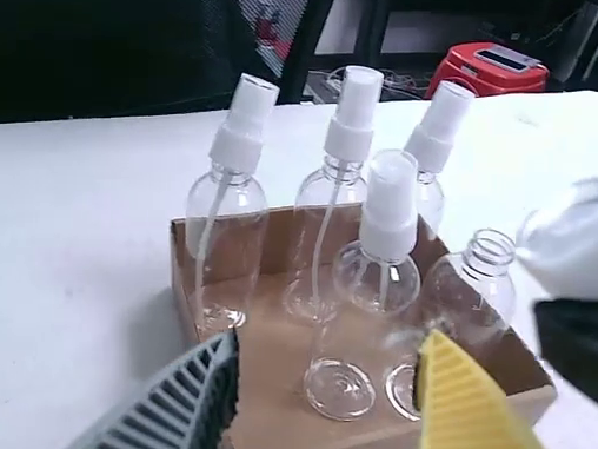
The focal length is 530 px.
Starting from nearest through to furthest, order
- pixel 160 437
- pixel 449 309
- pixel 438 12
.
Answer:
1. pixel 160 437
2. pixel 449 309
3. pixel 438 12

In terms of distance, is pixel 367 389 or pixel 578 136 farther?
pixel 578 136

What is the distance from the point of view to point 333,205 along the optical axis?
11.41 inches

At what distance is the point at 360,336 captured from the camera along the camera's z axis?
9.55 inches

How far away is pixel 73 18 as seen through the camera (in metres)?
0.584

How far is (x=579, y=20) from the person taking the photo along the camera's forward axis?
2.099 metres

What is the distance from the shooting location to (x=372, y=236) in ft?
0.726

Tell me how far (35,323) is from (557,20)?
244.3 cm

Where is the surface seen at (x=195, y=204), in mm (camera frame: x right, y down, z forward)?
(-53, -10, 271)

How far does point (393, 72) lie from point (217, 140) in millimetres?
2455

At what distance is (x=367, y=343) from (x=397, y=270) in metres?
0.039

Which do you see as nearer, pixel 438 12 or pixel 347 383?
pixel 347 383

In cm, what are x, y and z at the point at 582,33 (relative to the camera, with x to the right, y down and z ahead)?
(108.6, -73.2, 208.8)

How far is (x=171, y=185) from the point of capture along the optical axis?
43.9 cm

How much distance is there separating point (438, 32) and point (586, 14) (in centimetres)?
68.9

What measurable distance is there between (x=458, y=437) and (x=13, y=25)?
637 mm

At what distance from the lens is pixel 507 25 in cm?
252.5

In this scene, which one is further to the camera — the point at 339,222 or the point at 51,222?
the point at 51,222

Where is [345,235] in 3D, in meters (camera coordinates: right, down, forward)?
(0.026, 0.006, 0.300)

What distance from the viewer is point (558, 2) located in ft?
7.147

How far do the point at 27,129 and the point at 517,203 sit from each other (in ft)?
1.469

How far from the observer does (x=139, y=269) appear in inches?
14.13

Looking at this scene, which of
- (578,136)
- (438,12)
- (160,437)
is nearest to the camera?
(160,437)
